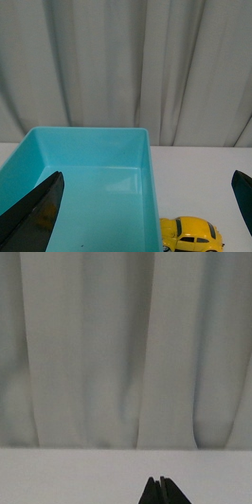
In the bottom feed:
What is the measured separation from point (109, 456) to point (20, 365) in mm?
180

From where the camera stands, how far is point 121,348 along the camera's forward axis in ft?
1.525

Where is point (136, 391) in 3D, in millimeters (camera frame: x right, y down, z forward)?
(14, 19, 501)

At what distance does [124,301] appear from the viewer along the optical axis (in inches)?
17.20

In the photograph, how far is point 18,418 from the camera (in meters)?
0.530

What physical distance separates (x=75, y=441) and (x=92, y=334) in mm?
177

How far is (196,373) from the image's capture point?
482mm

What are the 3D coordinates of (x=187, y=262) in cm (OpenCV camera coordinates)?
(6.1, -11.6, 39.0)

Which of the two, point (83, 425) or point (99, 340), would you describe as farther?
point (83, 425)

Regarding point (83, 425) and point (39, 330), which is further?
point (83, 425)

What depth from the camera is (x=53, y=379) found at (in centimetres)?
47.7

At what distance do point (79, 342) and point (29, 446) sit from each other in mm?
204

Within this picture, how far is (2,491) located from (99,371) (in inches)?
7.81

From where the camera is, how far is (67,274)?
0.402 metres

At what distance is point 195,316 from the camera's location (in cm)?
42.0

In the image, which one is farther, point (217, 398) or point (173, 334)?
point (217, 398)

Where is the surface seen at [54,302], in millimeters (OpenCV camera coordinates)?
(-79, -83, 420)

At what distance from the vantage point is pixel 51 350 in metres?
0.453

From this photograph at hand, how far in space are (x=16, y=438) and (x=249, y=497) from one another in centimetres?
33.3

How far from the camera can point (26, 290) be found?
1.364ft

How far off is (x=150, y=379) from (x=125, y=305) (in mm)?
96
